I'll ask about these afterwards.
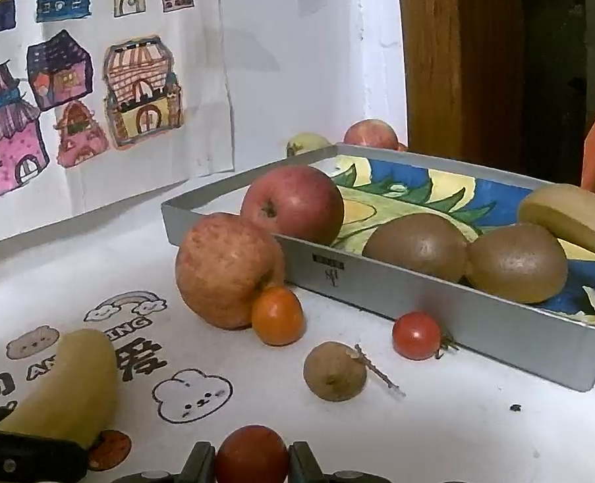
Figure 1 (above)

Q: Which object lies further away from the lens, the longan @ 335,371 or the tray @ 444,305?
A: The tray.
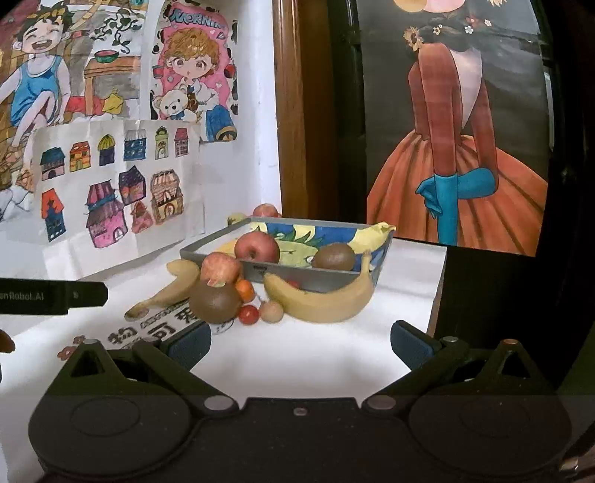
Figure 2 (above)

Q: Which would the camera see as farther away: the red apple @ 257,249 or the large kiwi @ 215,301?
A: The red apple.
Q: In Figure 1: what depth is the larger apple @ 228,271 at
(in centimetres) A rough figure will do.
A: 26 centimetres.
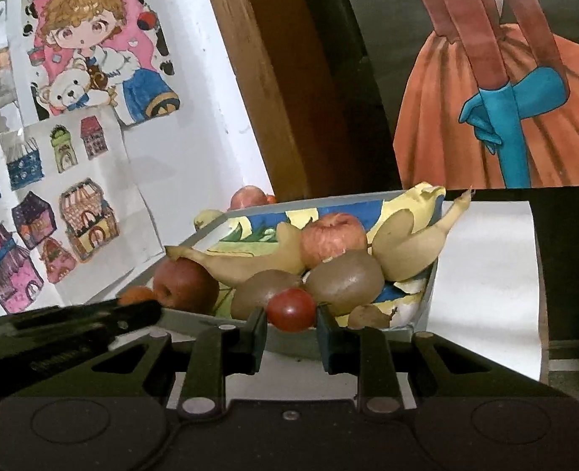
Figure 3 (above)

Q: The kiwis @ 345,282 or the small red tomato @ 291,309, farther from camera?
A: The kiwis.
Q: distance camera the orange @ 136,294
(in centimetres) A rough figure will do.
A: 21 centimetres.
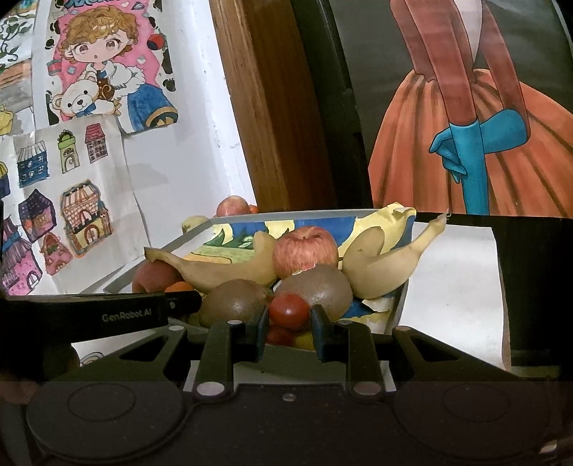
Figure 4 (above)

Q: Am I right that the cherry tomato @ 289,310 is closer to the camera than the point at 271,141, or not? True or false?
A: True.
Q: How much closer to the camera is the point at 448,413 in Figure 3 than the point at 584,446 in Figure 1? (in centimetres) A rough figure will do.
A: 13 centimetres.
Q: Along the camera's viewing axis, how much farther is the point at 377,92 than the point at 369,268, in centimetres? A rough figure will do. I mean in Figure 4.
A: 33 centimetres.
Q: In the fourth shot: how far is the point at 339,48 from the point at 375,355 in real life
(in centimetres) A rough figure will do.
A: 67 centimetres.
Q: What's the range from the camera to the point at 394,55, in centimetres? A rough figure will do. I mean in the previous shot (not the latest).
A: 55 centimetres.
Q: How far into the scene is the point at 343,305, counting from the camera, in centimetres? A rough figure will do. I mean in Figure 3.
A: 24 centimetres.
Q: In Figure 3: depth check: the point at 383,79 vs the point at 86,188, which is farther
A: The point at 383,79.
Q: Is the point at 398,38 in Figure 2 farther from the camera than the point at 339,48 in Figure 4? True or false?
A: True.
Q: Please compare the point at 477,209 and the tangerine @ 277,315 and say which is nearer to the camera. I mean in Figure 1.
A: The tangerine @ 277,315.
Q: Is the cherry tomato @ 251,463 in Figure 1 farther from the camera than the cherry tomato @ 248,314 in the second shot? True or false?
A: False.
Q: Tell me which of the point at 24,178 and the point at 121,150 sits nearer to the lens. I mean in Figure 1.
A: The point at 24,178.
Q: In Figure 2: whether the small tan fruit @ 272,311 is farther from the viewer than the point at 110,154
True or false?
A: False.
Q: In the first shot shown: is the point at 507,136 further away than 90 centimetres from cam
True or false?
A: False.
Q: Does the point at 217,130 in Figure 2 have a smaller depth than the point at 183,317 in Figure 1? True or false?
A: False.
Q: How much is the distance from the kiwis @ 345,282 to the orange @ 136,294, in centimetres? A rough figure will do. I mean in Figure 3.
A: 16 centimetres.
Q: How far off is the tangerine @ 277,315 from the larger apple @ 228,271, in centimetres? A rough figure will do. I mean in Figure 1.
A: 4 centimetres.
